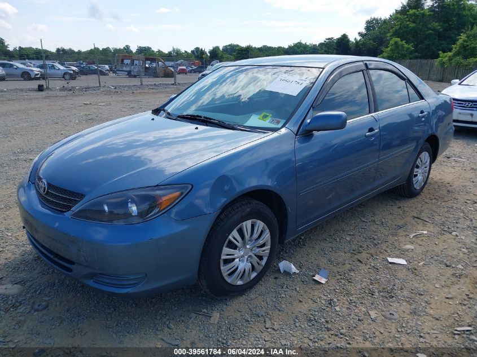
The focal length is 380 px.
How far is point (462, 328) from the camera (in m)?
2.594
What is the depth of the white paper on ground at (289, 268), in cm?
323.2
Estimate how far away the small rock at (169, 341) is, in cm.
243.2
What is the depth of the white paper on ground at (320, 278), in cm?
312.5
